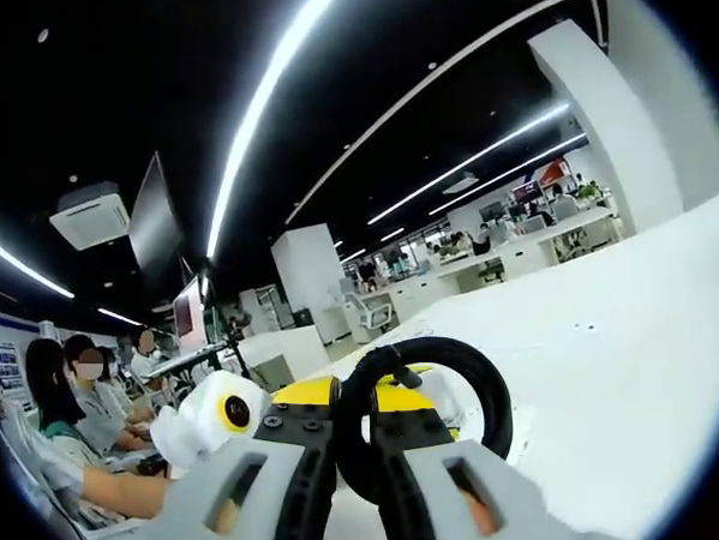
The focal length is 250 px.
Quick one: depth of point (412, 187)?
about 4884mm
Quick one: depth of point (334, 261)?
about 5436mm
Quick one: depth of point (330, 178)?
about 3876mm
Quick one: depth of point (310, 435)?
about 71mm
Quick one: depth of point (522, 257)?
about 1916mm
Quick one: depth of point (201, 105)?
about 1485mm
